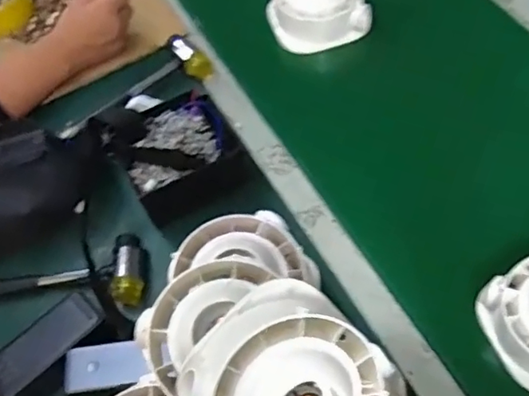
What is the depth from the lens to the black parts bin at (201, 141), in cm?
67.7
